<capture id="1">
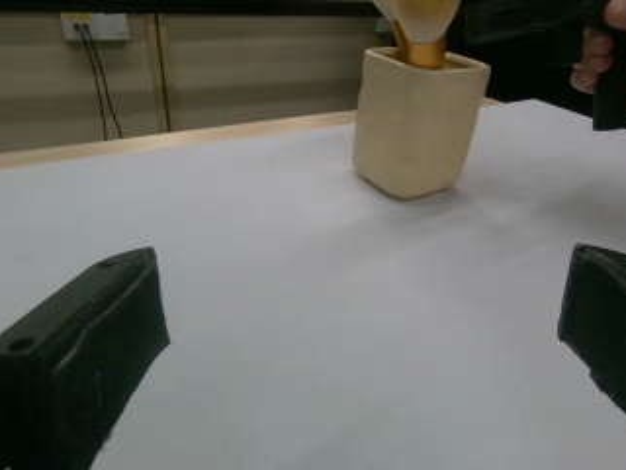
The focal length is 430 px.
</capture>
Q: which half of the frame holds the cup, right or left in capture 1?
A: Right.
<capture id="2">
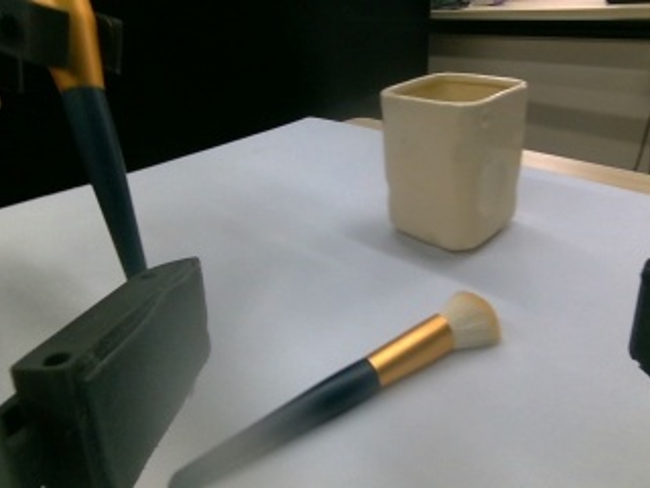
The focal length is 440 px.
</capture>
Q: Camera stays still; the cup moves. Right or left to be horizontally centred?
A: Left.
